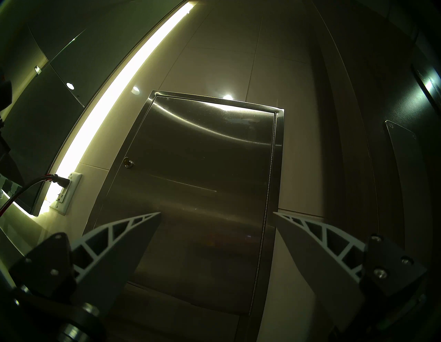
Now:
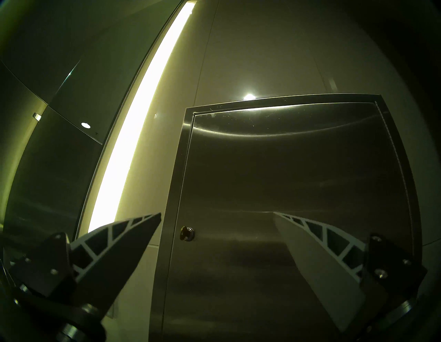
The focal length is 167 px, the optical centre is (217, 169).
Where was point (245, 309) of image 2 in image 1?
[149, 212]
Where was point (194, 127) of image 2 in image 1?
[153, 103]
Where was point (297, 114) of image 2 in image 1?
[220, 111]
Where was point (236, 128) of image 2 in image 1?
[179, 110]
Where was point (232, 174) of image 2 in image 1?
[167, 137]
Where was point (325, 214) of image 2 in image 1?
[211, 169]
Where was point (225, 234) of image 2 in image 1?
[151, 169]
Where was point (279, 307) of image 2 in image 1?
[168, 214]
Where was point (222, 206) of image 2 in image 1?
[154, 154]
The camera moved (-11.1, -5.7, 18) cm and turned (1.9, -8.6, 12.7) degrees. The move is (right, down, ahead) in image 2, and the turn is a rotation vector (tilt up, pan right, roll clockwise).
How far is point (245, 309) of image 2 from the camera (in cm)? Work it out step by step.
Match in image 1: (149, 212)
Lens distortion: too large to triangulate
Depth ≈ 20.6 cm
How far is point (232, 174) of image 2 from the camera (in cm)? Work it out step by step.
Match in image 1: (167, 137)
Lens distortion: small
Without the rotation = (167, 137) rotated by (-1.9, 8.6, -12.7) degrees = (188, 152)
Parallax in x = 188 - 232 = -44 px
Pixels from centre = 188 - 217 = -29 px
Depth = (focal length × move right - pixels from centre × move ahead) / parallax = (167 × (-11.1) - (-29) × 18) / (-44) = (-1853.7 - (-522)) / (-44) = -1331.7 / (-44) = 30.3 cm
